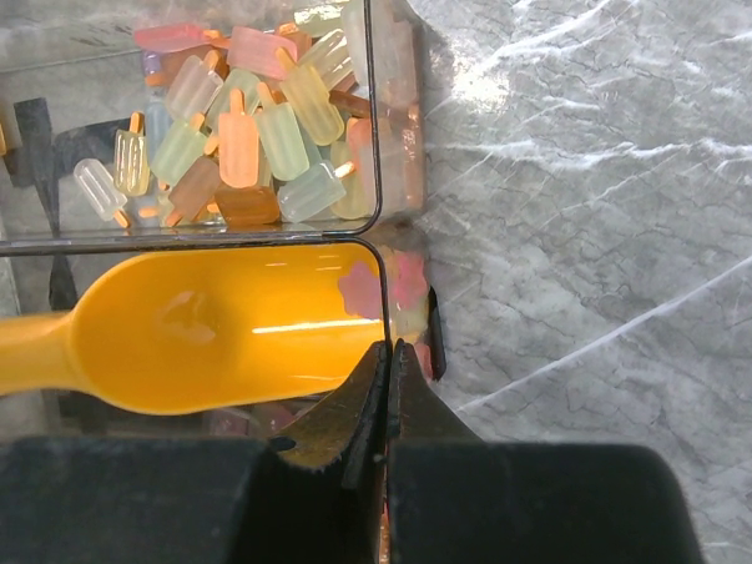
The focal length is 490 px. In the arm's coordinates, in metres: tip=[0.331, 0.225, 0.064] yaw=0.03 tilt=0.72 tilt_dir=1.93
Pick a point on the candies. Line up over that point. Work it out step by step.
Candies: at (250, 134)
Where the gripper would land: (422, 324)
Offset right in the image ≈ -0.063 m
Offset up in the image ≈ 0.070 m
Image right, in the arm's axes = (cos(yaw), sin(yaw)) = (cos(0.03), sin(0.03)) = (1.000, 0.030)
Image up, in the arm's axes = (-sin(yaw), cos(yaw)) = (-0.030, 1.000)
Move = offset right · image right + offset up · image up = -0.063 · (1.000, 0.030) + 0.070 · (-0.030, 1.000) = (-0.065, 0.068) m
Goal = tip + move = (0.331, 0.225) + (-0.065, 0.068) = (0.266, 0.293) m
Length of the move = √((-0.065)² + 0.068²) = 0.094 m
Lined up already (within 0.02 m)? 0.094 ≥ 0.02, so no
